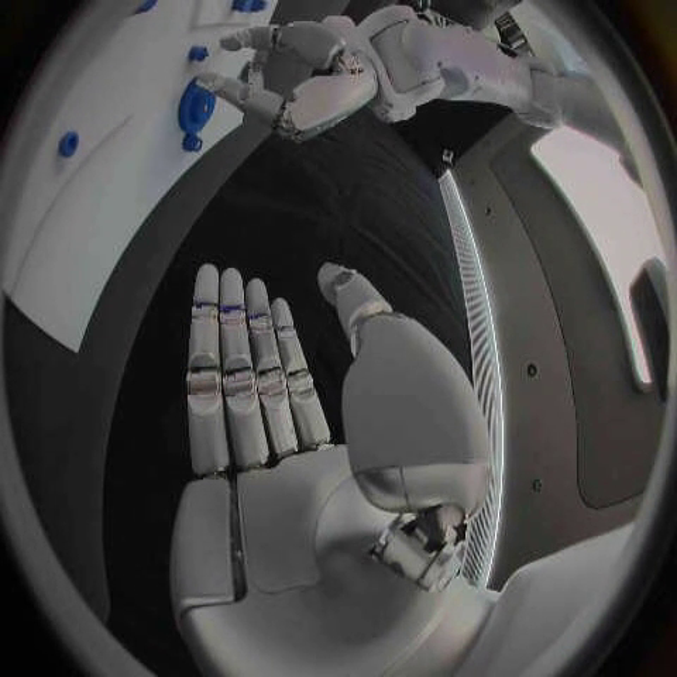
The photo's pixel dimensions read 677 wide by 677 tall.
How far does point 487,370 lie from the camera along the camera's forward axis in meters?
1.292

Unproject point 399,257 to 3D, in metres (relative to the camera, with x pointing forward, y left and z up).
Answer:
(1.071, -0.405, 0.388)

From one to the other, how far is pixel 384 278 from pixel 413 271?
33.7 cm

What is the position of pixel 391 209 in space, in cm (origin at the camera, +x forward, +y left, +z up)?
(116.9, -40.5, 71.3)

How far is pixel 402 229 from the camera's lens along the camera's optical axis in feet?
3.886

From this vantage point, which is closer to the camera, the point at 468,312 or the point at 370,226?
the point at 370,226

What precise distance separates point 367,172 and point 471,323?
4.580ft

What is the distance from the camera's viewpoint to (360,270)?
2.795ft

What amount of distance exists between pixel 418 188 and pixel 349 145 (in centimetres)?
96.2

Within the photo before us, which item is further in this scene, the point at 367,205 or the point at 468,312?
the point at 468,312

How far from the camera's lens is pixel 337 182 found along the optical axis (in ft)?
2.962

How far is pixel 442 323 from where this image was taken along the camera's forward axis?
1.196 m

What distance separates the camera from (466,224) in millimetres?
1769

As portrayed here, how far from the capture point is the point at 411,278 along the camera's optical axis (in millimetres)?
1089

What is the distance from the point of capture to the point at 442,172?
2224 millimetres

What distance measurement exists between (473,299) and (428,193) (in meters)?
1.089

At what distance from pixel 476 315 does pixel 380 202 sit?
1253 millimetres

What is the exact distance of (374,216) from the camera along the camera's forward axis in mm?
1026

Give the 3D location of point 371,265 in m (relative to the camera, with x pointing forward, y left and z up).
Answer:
(0.905, -0.190, 0.284)

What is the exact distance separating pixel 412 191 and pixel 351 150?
746 mm
